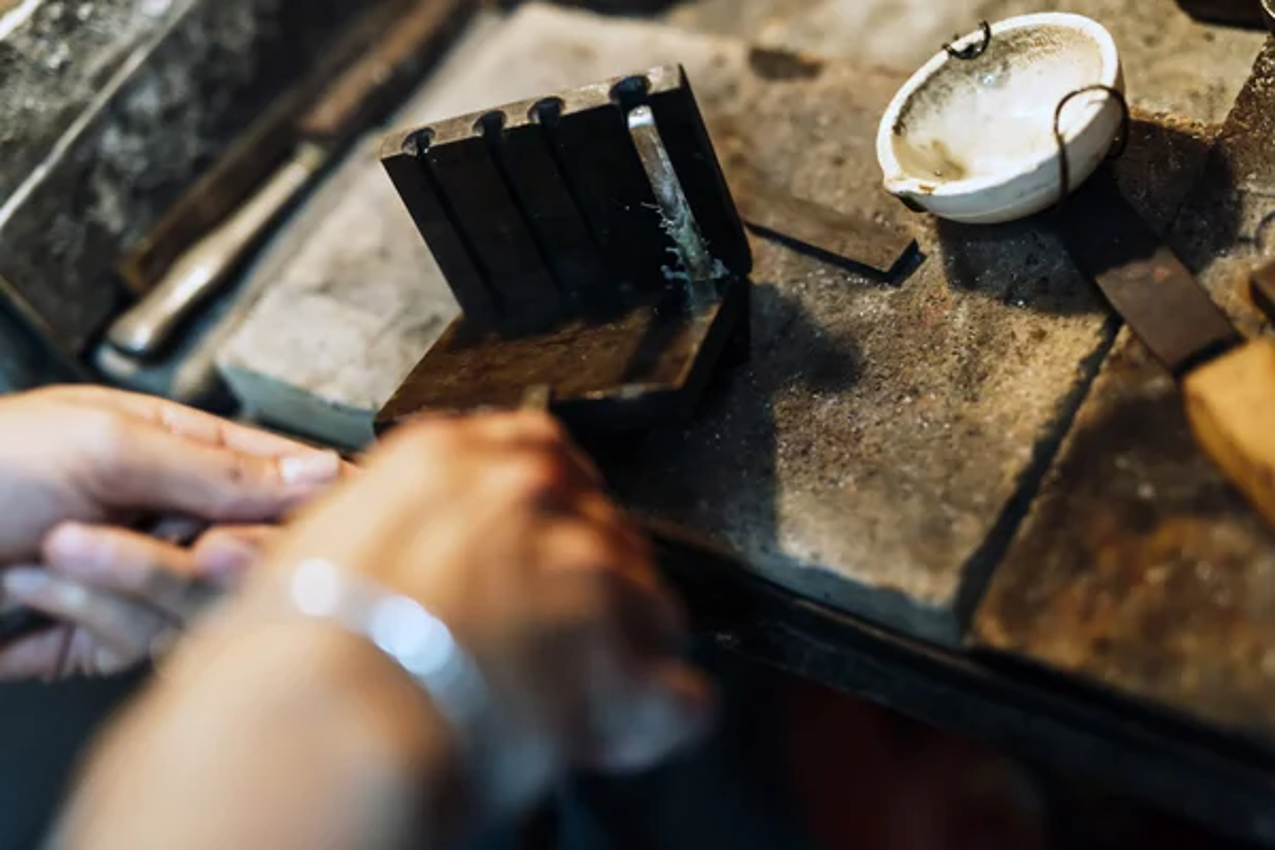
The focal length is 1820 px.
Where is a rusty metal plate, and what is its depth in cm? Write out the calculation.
Position in the image: (1144, 277)
Edge pixels: (1076, 194), (1208, 358)
Size in pixels = sqrt((1208 - 1076)^2 + (358 - 194)^2) = 211 px
True size: about 5.9 cm
Distance = focal length * true size / size in pixels = 1820 * 5.9 / 211 = 50.9 cm
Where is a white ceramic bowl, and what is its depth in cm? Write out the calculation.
Position in the image: (1004, 120)
Edge pixels: (887, 190), (1116, 52)
Size in pixels = sqrt((1116 - 887)^2 + (190 - 52)^2) = 267 px
True size: about 8.1 cm
Distance = focal length * true size / size in pixels = 1820 * 8.1 / 267 = 55.2 cm
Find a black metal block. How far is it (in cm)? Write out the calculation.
Position in the image: (574, 253)
Edge pixels: (557, 411), (600, 83)
Size in pixels = sqrt((600 - 557)^2 + (411 - 83)^2) = 331 px
True size: about 9.8 cm
Distance = focal length * true size / size in pixels = 1820 * 9.8 / 331 = 53.9 cm
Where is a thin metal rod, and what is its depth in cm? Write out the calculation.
Position in the image: (670, 196)
Edge pixels: (634, 109), (704, 279)
Size in pixels = sqrt((704 - 634)^2 + (279 - 109)^2) = 184 px
True size: about 5.3 cm
Distance = focal length * true size / size in pixels = 1820 * 5.3 / 184 = 52.4 cm
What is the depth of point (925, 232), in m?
0.56
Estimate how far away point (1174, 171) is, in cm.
53.7
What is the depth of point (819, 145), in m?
0.60
